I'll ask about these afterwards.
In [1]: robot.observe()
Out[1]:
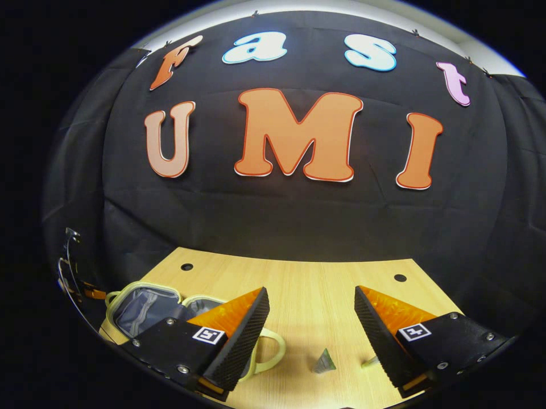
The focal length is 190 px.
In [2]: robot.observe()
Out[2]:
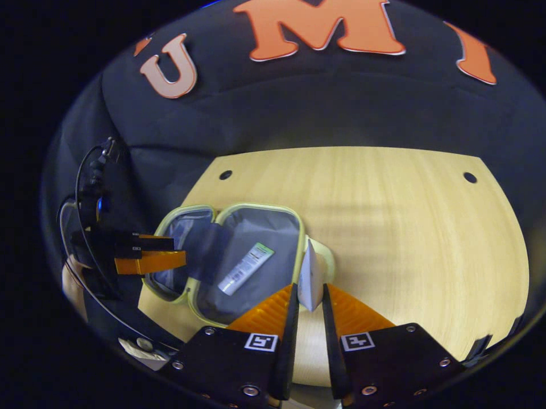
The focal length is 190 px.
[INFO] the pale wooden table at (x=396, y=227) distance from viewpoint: 0.349 meters.
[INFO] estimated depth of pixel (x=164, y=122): 0.596 meters.
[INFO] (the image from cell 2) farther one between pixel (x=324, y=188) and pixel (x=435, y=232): Pixel (x=324, y=188).
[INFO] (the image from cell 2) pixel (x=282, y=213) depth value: 0.402 meters.
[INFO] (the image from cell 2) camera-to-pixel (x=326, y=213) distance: 0.444 meters.
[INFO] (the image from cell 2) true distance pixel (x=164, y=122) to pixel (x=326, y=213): 0.743 meters.
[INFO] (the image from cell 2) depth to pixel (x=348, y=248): 0.363 meters.
